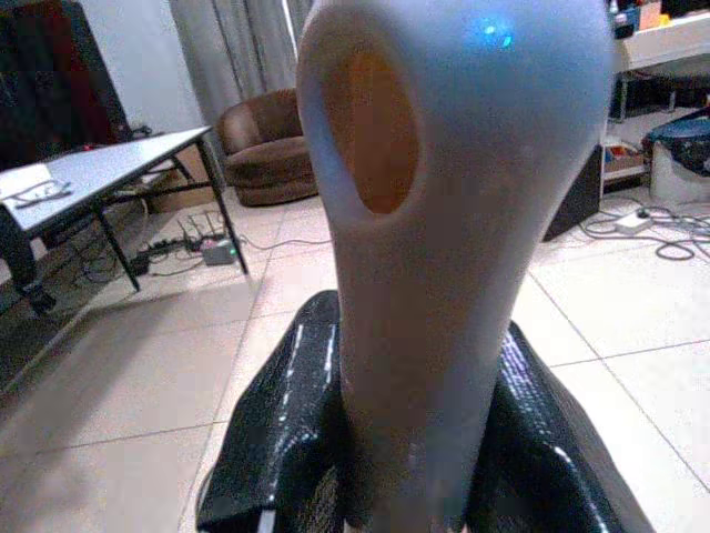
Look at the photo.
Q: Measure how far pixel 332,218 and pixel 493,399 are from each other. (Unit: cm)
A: 3.3cm.
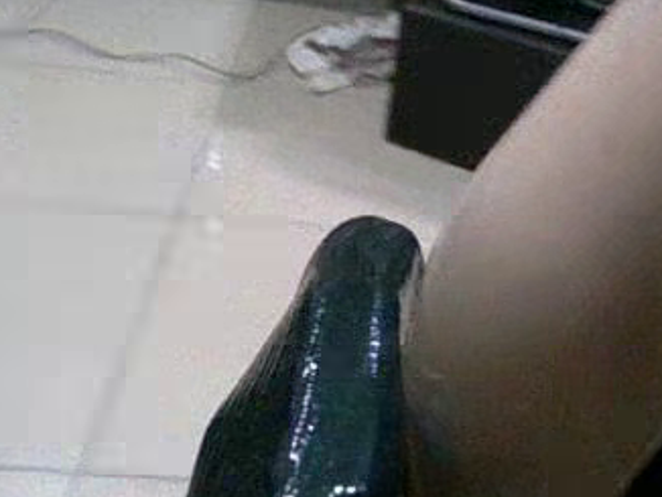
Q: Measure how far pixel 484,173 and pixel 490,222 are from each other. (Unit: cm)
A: 0.5cm.
